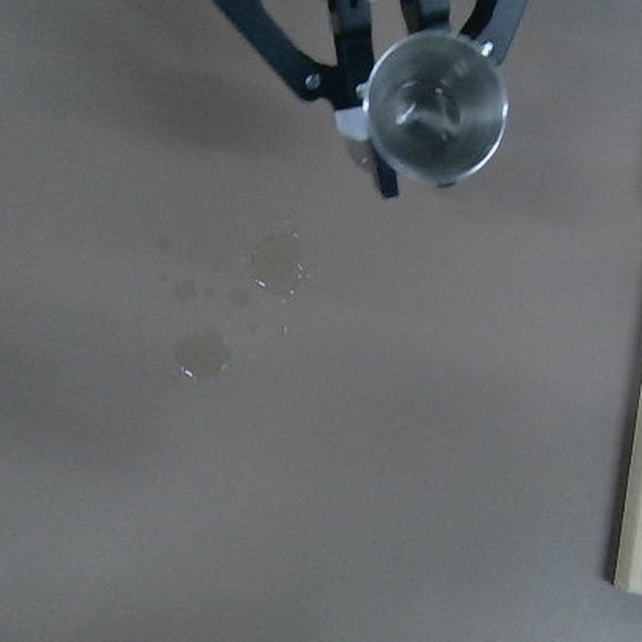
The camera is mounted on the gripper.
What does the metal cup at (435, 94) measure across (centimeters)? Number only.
4.8
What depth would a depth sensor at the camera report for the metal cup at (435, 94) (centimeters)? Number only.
26.0
